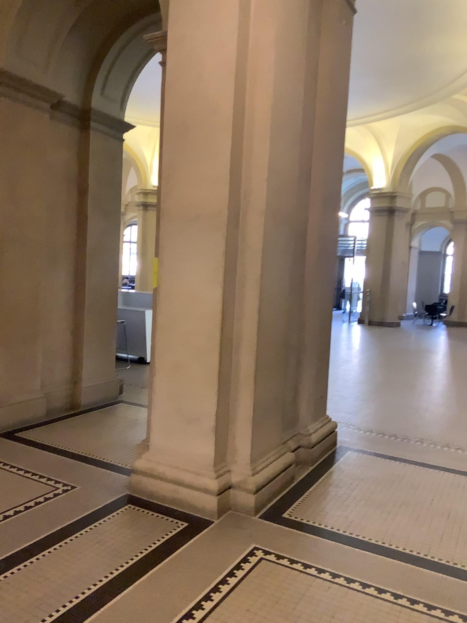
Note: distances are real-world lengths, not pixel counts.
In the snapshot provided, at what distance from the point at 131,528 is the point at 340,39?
401 cm

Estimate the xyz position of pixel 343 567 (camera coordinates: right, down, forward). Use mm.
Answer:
(596, 1417, 2795)

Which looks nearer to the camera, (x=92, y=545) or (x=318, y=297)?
(x=92, y=545)

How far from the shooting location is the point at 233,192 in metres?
3.42

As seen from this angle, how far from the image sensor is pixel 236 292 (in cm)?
345

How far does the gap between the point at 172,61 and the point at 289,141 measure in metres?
0.95

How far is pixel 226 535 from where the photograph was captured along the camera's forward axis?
10.1 ft

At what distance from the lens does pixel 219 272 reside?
3.36m

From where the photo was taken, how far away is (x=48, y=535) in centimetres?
294

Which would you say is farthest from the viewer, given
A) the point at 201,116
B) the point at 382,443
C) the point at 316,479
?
the point at 382,443

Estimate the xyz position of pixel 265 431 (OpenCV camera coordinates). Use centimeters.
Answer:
(24, 91, 374)

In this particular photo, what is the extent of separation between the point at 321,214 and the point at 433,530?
2.50m

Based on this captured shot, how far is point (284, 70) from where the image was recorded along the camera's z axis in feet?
11.3

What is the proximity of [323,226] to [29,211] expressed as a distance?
9.02ft

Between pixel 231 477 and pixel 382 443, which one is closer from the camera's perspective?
pixel 231 477

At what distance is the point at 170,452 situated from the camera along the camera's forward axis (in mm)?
3553

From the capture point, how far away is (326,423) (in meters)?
4.69

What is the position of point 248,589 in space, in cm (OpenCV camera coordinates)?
(8, 142, 258)

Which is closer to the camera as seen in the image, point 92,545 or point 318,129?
point 92,545

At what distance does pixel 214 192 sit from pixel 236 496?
199 centimetres

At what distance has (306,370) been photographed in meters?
4.37

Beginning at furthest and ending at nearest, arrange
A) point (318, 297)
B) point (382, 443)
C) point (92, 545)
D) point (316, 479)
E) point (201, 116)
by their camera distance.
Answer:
point (382, 443)
point (318, 297)
point (316, 479)
point (201, 116)
point (92, 545)

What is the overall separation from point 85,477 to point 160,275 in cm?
160
